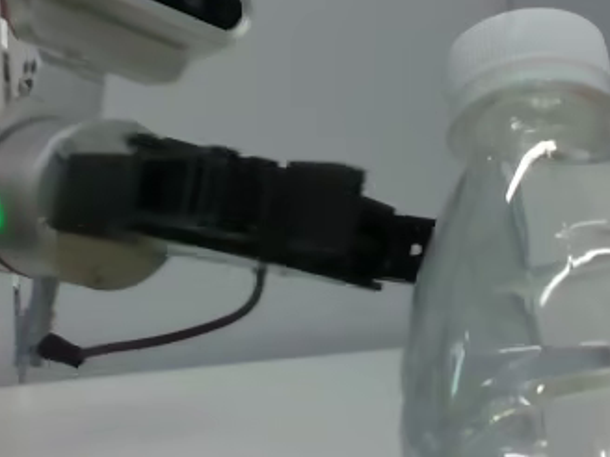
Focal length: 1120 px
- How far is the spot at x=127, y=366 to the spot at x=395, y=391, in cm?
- Approximately 20.3 centimeters.
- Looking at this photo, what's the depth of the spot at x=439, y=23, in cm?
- Its depth is about 86.3 centimeters.
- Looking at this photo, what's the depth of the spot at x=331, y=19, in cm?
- 83.6 centimeters or so.
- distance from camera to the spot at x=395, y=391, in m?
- Roughly 0.828 meters from the viewpoint.
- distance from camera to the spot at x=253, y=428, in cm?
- It's roughly 76.1 centimeters from the lens.
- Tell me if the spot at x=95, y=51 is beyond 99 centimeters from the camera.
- Nope
